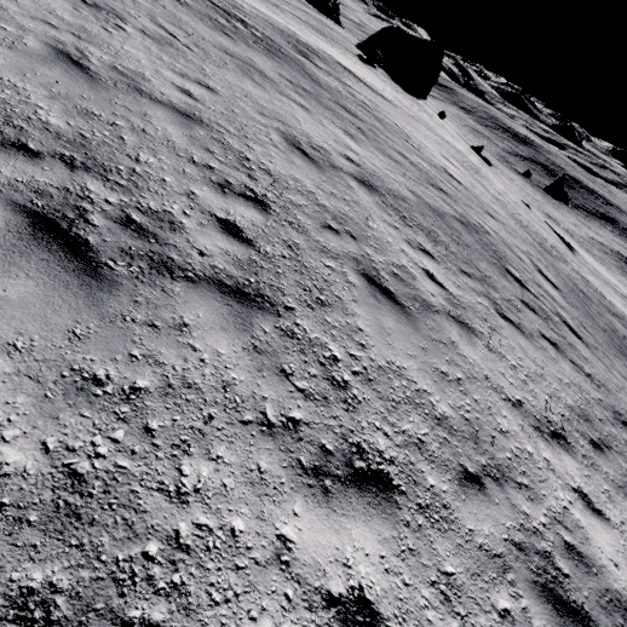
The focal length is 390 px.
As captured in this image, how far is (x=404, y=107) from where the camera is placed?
88.0 feet

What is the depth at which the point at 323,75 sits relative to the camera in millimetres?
16323

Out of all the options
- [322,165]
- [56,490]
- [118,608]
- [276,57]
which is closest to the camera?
[118,608]

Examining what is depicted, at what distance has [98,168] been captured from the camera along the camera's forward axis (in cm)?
440

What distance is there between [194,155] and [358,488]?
4995mm

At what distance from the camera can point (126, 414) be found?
9.10 ft

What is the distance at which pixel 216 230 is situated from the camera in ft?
15.5

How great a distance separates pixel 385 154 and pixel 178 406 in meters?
11.5

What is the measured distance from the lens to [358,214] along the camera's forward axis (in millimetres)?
7413

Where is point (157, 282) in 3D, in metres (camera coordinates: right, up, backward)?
(-1.49, 0.30, -3.71)

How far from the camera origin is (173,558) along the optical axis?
2351mm

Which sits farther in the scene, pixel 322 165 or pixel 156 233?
pixel 322 165

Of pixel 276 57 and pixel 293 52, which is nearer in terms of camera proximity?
pixel 276 57

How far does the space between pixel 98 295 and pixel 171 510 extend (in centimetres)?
185

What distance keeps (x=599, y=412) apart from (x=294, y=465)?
7.73 m

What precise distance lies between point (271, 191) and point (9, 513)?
5.18 meters

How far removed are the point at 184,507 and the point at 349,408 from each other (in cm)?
182

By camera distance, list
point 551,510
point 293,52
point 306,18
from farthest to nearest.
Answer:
point 306,18, point 293,52, point 551,510

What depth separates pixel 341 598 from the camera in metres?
2.67

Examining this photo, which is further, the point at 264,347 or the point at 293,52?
the point at 293,52

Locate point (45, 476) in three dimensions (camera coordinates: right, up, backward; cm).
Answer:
(-157, -95, -232)

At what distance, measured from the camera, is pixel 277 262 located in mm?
4965

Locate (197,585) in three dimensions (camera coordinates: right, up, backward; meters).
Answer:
(-0.67, -1.58, -2.32)
